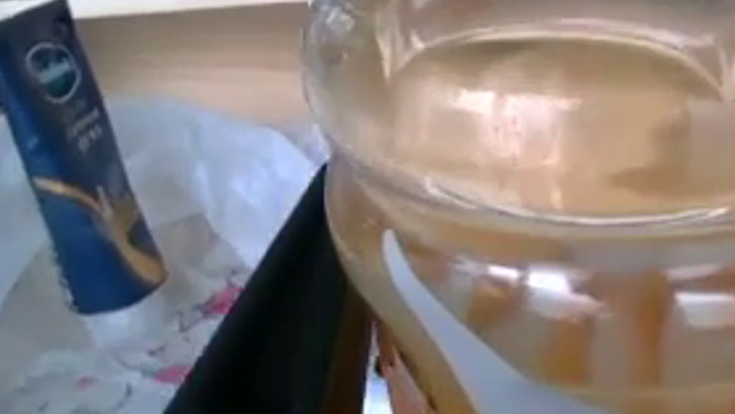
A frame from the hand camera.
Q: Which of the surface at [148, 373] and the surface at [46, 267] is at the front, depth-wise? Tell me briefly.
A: Looks like the surface at [148, 373].
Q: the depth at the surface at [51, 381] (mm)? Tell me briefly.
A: Roughly 519 mm from the viewpoint.
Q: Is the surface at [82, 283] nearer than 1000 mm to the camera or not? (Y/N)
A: Y
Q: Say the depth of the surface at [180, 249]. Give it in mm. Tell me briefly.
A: Roughly 573 mm.
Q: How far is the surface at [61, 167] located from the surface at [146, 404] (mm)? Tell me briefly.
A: About 133 mm, straight-line.
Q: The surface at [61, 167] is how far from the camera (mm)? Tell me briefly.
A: Depth: 487 mm.
